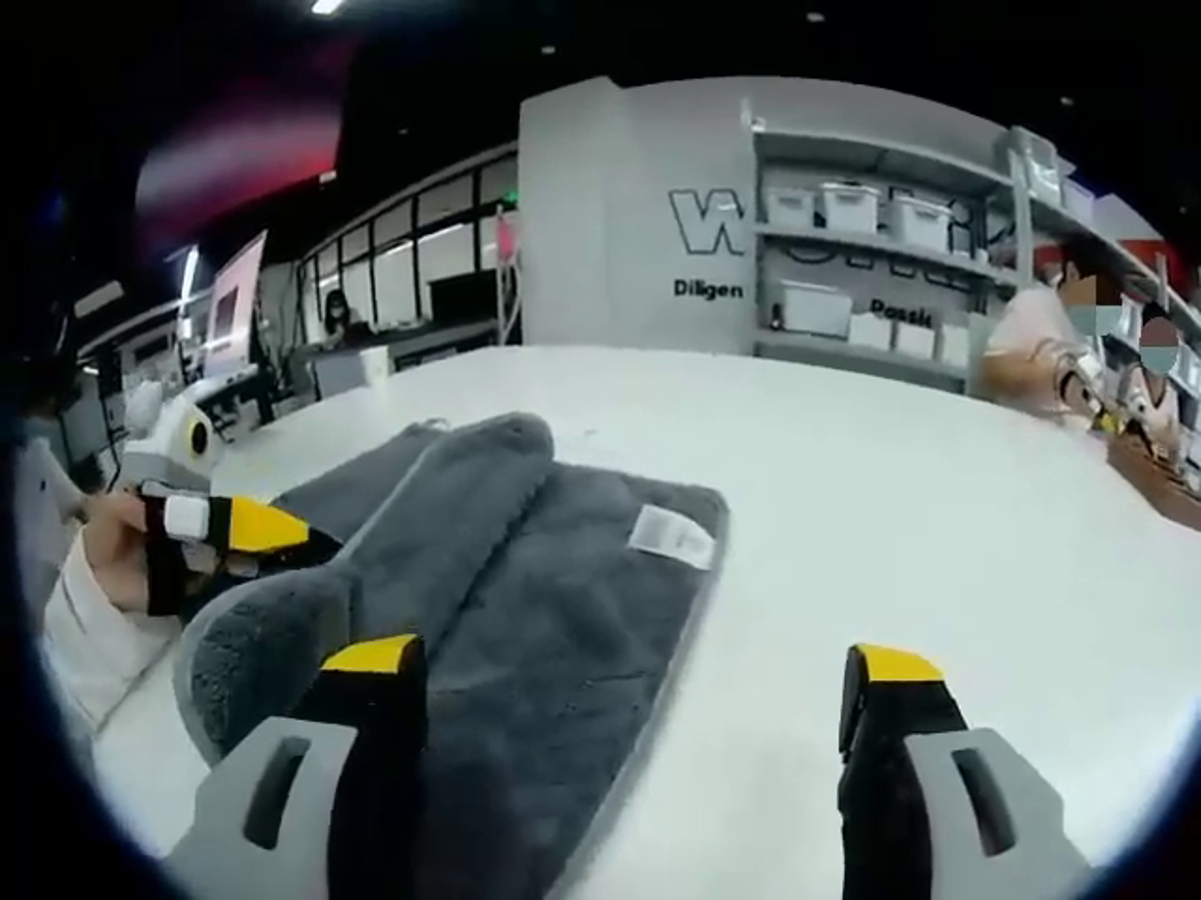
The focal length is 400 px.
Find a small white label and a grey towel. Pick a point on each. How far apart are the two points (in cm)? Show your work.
Small white label: pixel (670, 537), depth: about 23.7 cm
Grey towel: pixel (545, 600), depth: about 19.5 cm
Difference across the image: about 7.4 cm
Depth difference = 23.7 - 19.5 = 4.2 cm
Total distance = sqrt(difference across the image^2 + depth difference^2) = sqrt(7.4^2 + 4.2^2) = 8.5 cm
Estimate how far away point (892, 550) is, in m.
0.22
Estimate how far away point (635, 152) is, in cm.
207.4
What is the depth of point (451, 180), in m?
3.11
